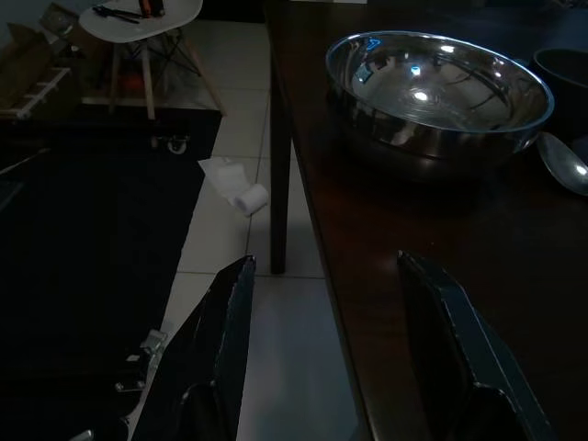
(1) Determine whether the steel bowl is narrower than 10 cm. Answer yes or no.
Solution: No
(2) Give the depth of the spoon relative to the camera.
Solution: Approx. 30.6 cm
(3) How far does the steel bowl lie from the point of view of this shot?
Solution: Approx. 33.4 cm
